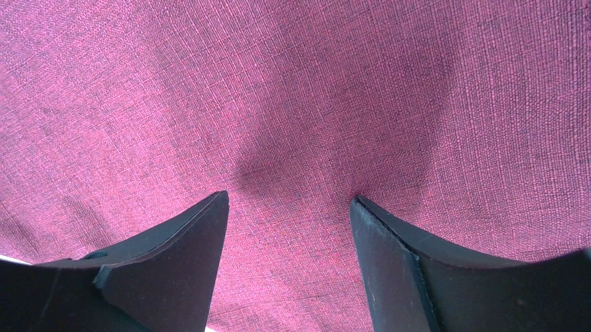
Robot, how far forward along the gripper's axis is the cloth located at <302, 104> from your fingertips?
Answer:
22mm.
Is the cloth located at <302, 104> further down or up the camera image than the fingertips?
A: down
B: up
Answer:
B
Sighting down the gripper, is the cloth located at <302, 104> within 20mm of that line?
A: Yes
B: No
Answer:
B
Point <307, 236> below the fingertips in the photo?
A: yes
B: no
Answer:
A
